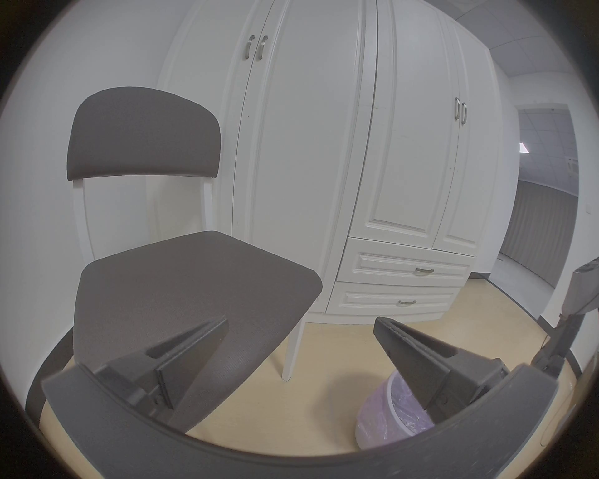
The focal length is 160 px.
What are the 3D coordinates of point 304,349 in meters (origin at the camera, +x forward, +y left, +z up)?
(0.577, -0.023, -0.440)

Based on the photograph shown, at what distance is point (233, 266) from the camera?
0.927 feet

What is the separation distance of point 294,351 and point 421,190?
66.6cm

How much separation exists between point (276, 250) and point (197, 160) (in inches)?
14.77

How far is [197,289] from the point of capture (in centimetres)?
20.7

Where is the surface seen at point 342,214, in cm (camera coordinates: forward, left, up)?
(52.2, -14.1, 8.6)

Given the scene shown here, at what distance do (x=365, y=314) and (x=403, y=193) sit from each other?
0.56 meters

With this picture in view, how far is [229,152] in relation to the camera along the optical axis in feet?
1.47

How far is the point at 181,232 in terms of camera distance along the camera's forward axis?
0.54 m

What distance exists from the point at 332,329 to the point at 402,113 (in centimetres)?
91.1

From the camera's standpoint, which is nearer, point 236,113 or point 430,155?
point 236,113

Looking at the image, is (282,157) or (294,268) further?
(282,157)

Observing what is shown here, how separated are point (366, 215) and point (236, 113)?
21.14 inches

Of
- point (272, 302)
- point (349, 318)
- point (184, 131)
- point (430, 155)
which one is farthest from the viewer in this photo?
point (349, 318)

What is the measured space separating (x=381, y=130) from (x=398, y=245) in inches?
16.25

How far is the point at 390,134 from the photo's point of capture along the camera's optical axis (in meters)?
0.42

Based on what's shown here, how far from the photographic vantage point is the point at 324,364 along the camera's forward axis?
0.52 m

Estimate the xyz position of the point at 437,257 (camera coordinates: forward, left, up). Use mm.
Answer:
(576, -608, -76)

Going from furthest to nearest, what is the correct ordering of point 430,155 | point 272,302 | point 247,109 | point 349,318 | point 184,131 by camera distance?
point 349,318 > point 430,155 > point 247,109 > point 184,131 > point 272,302

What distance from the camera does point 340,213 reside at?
0.52 metres

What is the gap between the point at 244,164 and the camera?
1.522ft

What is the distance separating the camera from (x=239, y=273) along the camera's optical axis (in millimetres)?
267

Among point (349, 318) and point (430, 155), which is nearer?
point (430, 155)
